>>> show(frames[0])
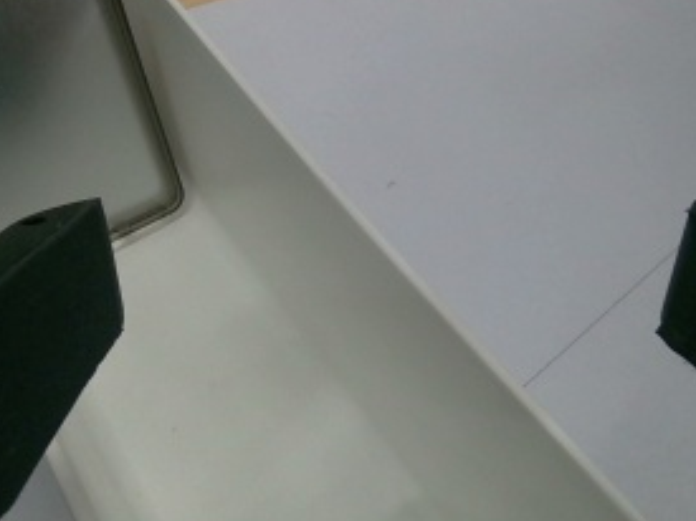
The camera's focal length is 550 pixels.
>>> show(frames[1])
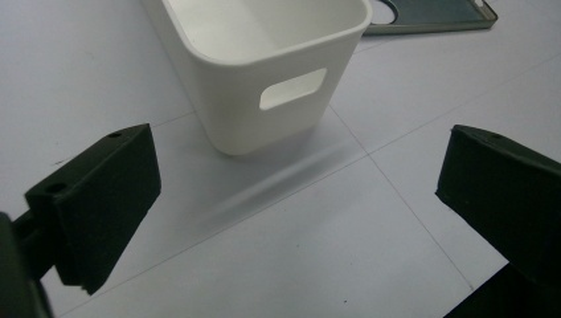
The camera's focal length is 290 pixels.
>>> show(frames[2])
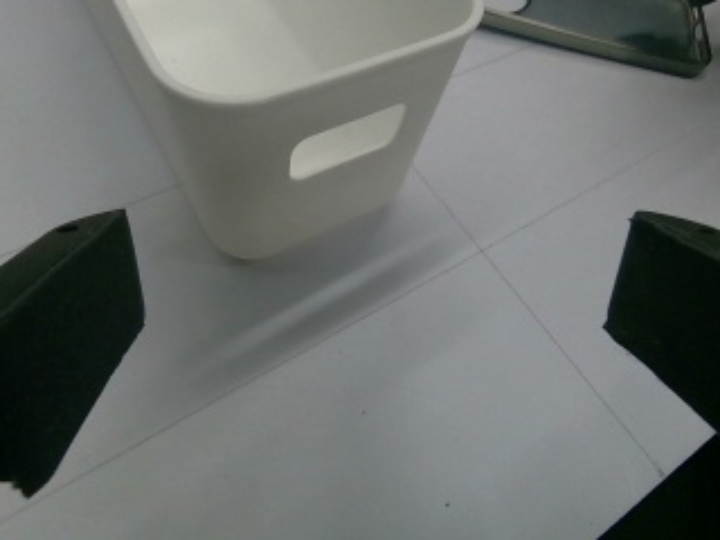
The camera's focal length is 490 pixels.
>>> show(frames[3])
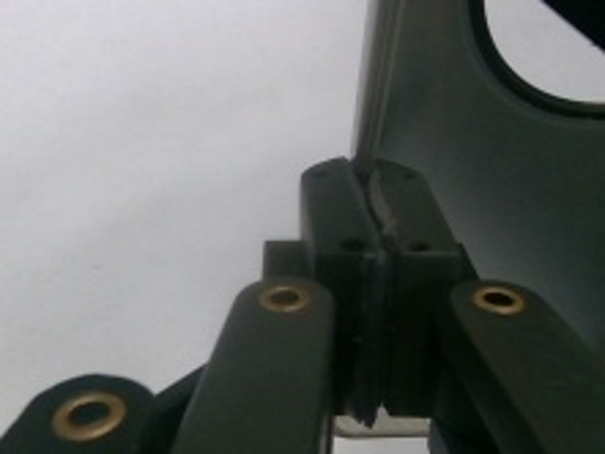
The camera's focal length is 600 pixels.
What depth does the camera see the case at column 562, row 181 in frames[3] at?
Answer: ~129 millimeters.
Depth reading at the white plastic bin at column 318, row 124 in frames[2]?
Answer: ~133 millimeters.
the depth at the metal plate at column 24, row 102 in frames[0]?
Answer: ~205 millimeters.
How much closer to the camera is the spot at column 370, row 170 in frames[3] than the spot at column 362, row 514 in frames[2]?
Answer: 43 millimeters.
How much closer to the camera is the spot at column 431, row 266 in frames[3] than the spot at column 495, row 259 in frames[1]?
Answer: 103 millimeters.
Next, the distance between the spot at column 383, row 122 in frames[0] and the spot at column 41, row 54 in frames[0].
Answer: ~176 millimeters.
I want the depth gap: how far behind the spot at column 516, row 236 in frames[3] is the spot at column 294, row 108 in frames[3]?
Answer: ~183 millimeters.
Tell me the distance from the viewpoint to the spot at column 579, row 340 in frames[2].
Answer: ~201 millimeters.
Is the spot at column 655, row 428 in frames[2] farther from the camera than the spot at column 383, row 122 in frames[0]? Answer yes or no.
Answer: No.
